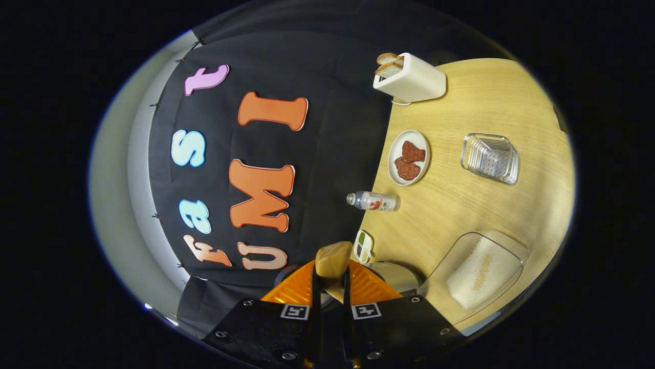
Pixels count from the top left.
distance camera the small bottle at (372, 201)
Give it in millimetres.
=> 513 mm, roughly.
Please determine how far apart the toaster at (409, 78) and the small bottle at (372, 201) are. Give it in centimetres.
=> 43.6 cm
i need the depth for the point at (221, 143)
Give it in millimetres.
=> It's about 588 mm away.
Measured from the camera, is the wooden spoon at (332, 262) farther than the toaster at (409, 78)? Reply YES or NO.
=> NO
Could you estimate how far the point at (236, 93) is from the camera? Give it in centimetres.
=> About 52.3 cm.
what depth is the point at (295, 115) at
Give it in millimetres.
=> Estimated at 615 mm.
